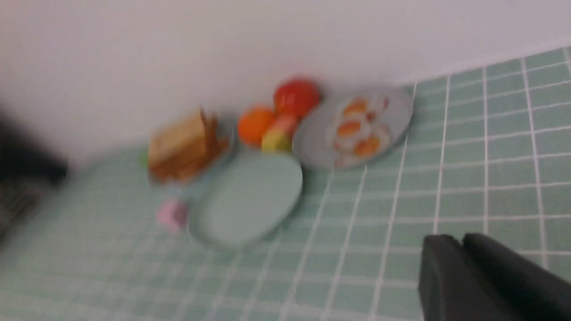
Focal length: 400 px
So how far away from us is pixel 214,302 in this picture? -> Roughly 47.7 cm.
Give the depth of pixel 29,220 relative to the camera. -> Roughly 88.9 cm.
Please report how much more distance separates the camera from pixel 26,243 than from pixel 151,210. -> Roughly 12.6 cm.
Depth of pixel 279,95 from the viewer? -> Roughly 64.4 cm.
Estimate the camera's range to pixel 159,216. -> Roughly 60.8 cm.
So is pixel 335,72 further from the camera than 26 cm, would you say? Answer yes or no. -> Yes.
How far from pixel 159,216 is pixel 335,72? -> Roughly 35.6 cm.
